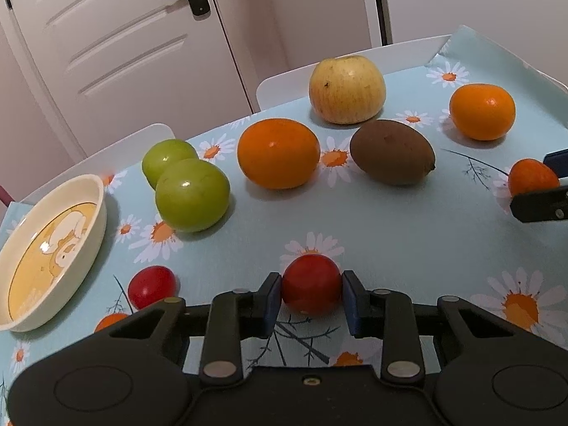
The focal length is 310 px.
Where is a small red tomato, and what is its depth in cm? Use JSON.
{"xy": [312, 289], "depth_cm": 14.0}
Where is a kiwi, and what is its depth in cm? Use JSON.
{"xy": [391, 158], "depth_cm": 19.8}
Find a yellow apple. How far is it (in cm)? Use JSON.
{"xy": [348, 89], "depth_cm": 25.4}
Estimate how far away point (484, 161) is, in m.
0.217
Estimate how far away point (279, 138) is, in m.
0.213
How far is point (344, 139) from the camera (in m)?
0.273
